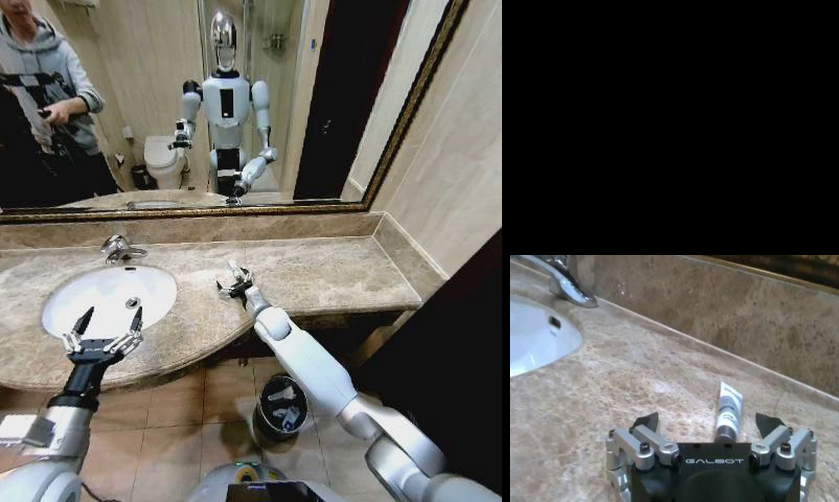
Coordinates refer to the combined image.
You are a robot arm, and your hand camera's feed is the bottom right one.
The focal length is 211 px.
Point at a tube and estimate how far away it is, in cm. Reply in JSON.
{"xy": [728, 408], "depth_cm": 22.7}
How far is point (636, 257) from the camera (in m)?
0.487
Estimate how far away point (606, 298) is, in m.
0.550
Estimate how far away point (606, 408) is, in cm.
22.1
